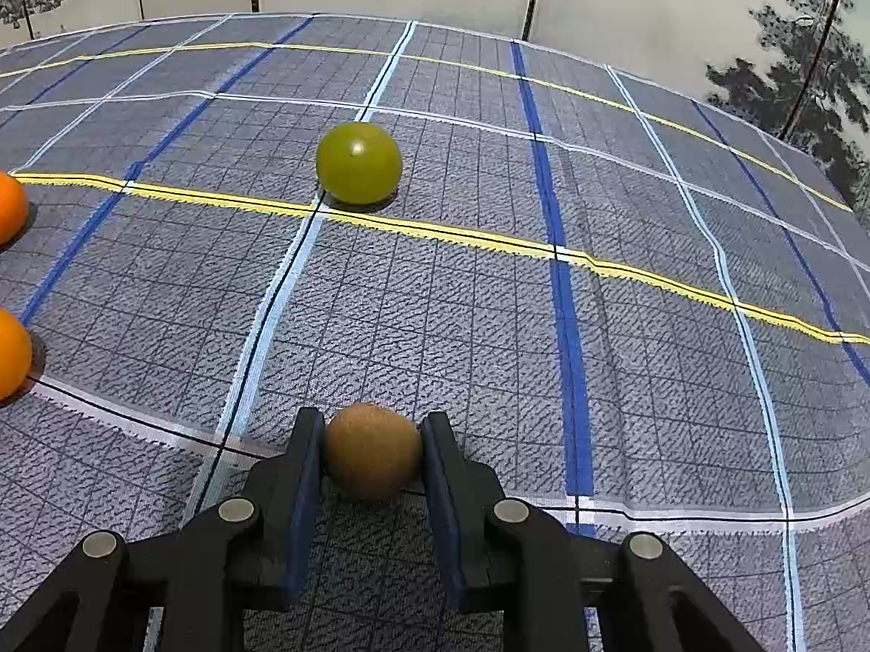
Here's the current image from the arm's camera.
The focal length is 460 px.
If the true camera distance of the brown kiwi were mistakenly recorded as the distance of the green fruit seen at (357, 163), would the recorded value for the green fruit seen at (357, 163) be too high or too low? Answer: too low
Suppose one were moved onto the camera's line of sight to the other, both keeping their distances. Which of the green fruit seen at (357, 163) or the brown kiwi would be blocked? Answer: the green fruit
